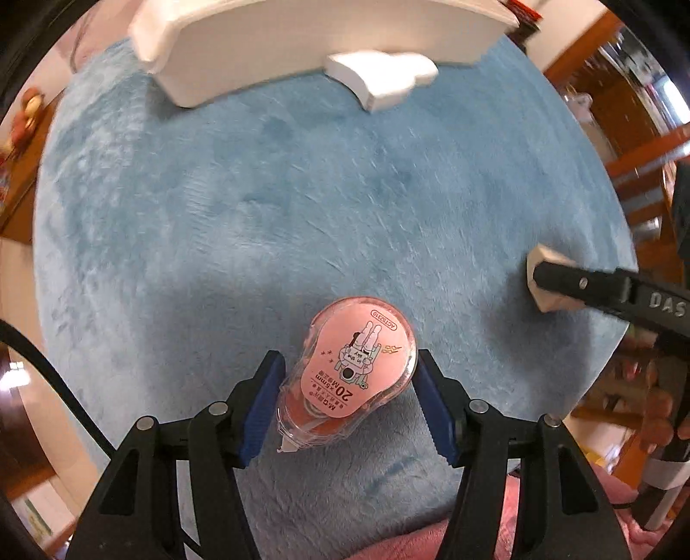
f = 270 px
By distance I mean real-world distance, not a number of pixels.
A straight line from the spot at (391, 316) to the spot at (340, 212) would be 3 inches long.
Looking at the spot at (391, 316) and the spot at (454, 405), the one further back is the spot at (391, 316).
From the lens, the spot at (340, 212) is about 6 inches away.
